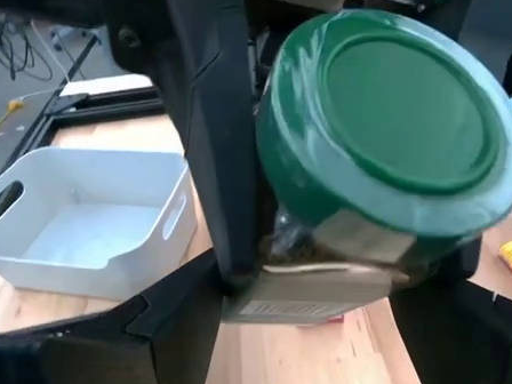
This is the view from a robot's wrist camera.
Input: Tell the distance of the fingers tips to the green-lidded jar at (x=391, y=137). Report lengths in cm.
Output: roughly 5.9 centimetres
